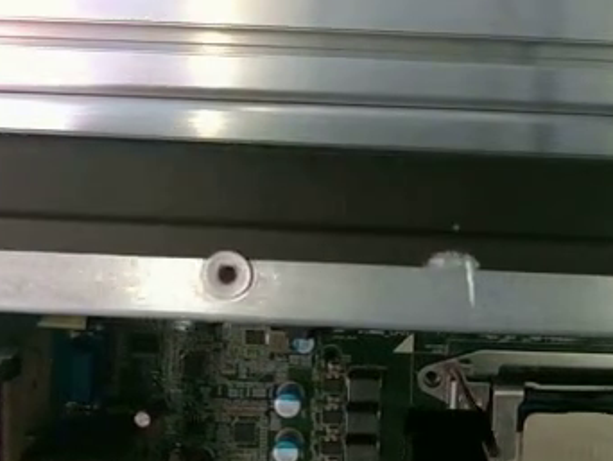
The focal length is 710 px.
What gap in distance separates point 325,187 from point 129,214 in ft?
0.07

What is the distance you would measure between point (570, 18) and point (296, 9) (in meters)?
0.09

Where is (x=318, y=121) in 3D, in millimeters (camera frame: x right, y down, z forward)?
(4, -37, 241)

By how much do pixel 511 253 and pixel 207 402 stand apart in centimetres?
18.2

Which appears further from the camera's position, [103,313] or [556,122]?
[556,122]

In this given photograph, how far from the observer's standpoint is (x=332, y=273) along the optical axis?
2.92 inches

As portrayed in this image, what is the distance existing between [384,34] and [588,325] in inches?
7.06

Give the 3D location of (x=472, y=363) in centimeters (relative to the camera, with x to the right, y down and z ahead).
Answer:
(5.3, 4.2, 22.6)

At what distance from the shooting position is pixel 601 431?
217mm

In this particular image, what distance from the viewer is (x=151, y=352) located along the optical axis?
23.9 centimetres

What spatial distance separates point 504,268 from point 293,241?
0.072 feet

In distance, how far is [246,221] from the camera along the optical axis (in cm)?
7.5

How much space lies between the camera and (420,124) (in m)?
0.24

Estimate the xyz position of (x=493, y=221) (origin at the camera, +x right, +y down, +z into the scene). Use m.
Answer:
(0.019, -0.001, 0.071)

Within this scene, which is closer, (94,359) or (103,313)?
(103,313)

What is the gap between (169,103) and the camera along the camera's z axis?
24.4 cm

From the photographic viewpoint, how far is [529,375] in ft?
0.73

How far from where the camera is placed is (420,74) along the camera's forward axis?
0.773ft

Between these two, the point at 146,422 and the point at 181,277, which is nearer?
the point at 181,277

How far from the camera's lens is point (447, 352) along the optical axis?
0.745 feet
